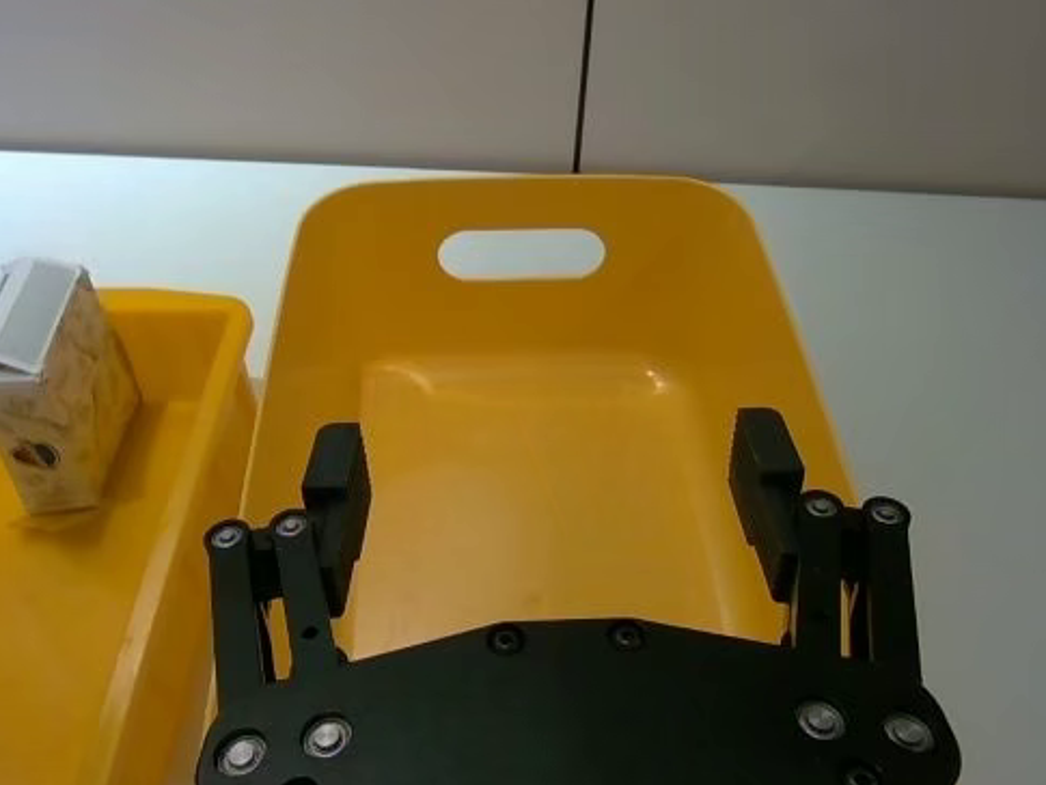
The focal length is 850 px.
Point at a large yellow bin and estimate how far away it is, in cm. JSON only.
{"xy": [514, 404], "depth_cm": 45.0}
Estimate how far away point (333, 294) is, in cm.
40.5
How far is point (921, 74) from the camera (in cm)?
52.1
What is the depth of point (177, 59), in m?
0.54
